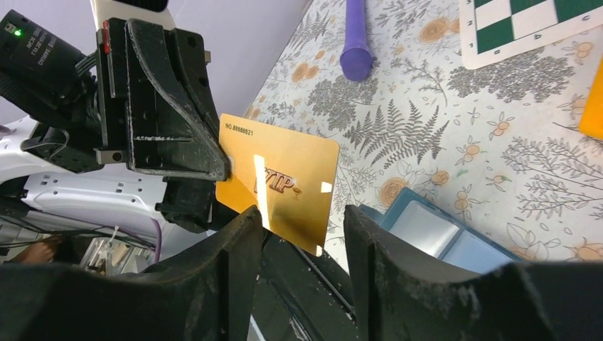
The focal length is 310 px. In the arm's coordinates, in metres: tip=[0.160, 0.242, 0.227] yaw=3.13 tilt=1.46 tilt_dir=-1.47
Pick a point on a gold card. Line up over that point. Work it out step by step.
Gold card: at (283, 156)
Going straight down, the gripper lands at: (302, 211)
Gap right in the picture ~ 0.004 m
Gap up in the picture ~ 0.021 m
Picture right, in the arm's axes = (cos(yaw), sin(yaw)) = (cos(3.13), sin(3.13)) = (-1.000, 0.012)
Picture up, in the arm's axes = (-sin(yaw), cos(yaw)) = (-0.012, -1.000)
Move = gap right * picture right + gap up * picture up = 0.004 * (-1.000, 0.012) + 0.021 * (-0.012, -1.000) = (-0.004, -0.021) m
New position = tip + move = (0.160, 0.242) + (-0.004, -0.021) = (0.156, 0.221) m
Length of the move = sqrt((-0.004)**2 + (-0.021)**2) = 0.021 m
Lined up before the move (within 0.02 m)? 0.021 >= 0.02, so no
